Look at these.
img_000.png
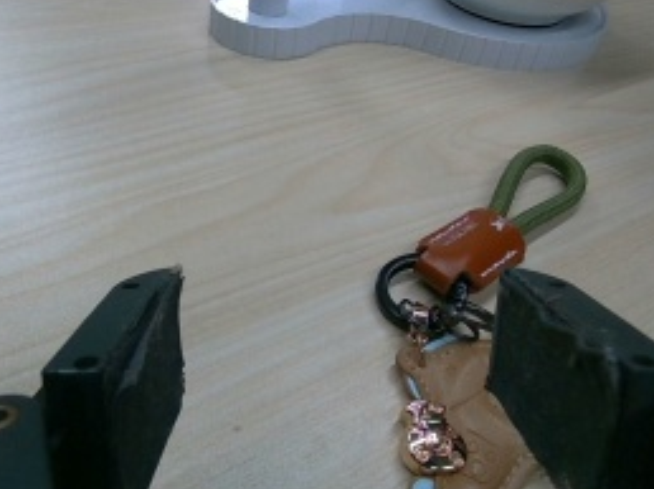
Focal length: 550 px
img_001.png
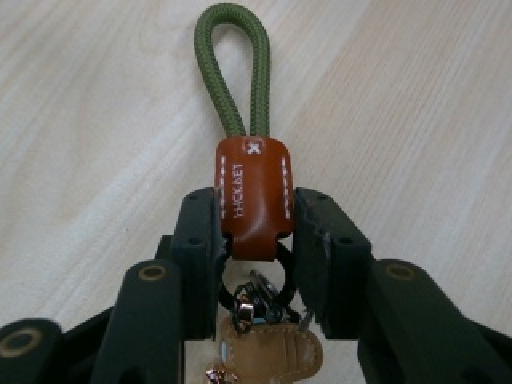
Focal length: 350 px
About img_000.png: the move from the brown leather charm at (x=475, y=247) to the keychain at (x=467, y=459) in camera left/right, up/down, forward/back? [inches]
left by 0.6 / down by 2.1 / back by 1.7
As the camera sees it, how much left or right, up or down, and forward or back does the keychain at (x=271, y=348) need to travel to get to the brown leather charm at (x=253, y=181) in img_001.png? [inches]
left by 0.2 / up by 1.7 / forward by 0.3
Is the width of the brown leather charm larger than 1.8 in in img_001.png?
No
